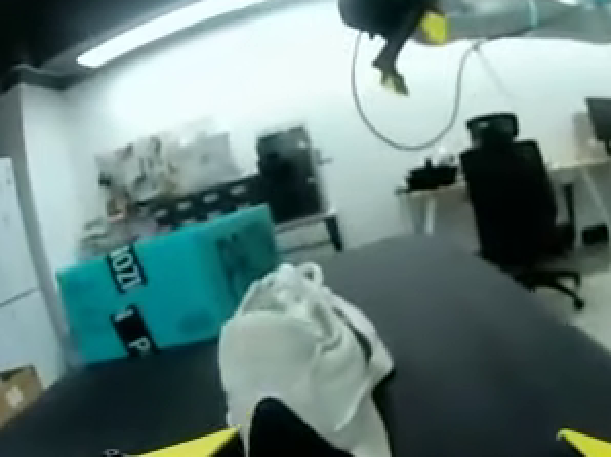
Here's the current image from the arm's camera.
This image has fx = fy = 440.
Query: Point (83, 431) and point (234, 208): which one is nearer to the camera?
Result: point (83, 431)
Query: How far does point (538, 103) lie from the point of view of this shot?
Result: approximately 9.9 ft
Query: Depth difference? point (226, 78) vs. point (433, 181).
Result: approximately 2.0 ft
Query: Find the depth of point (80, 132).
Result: approximately 12.0 ft
